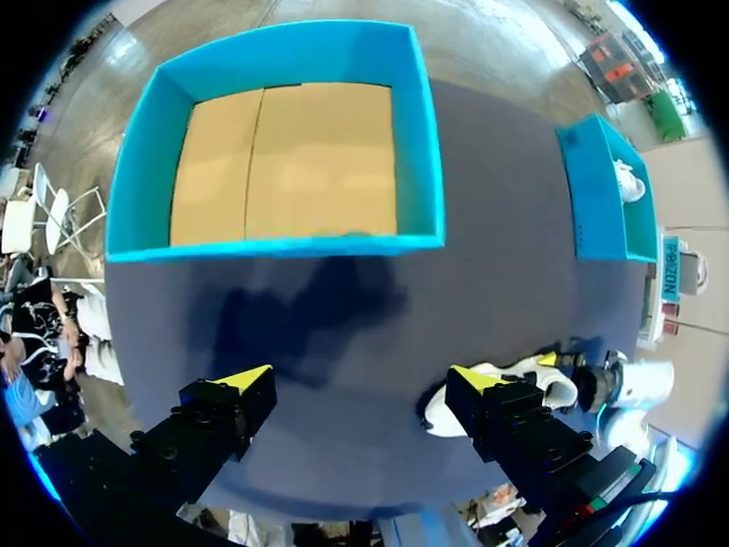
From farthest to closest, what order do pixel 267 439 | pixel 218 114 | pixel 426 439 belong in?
pixel 426 439 → pixel 267 439 → pixel 218 114

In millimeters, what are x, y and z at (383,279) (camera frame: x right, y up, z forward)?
(29, -1, 331)

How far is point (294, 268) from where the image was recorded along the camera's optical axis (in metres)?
0.318

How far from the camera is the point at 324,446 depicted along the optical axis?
0.342 m

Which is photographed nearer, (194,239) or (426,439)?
(194,239)

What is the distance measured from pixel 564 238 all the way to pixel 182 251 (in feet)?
1.997

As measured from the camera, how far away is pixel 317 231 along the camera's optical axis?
0.313m

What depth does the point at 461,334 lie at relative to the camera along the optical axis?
349 millimetres

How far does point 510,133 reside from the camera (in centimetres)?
33.5

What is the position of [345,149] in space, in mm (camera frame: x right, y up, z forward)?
(-24, 184, 308)

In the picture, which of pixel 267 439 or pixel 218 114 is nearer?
pixel 218 114

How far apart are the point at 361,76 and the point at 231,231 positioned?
12.35 inches

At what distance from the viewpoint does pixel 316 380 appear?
33.2 centimetres

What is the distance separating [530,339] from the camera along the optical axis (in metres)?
0.366

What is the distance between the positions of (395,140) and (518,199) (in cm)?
23.9

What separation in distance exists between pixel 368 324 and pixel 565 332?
0.441 m

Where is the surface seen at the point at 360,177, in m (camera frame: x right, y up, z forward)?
(-0.003, 0.141, 0.313)

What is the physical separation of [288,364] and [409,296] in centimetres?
20.1

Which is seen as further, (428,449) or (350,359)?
(428,449)

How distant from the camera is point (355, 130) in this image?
0.307 m

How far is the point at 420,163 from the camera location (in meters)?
0.214

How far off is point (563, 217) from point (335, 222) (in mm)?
456

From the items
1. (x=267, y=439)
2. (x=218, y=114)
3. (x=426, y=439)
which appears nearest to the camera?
(x=218, y=114)
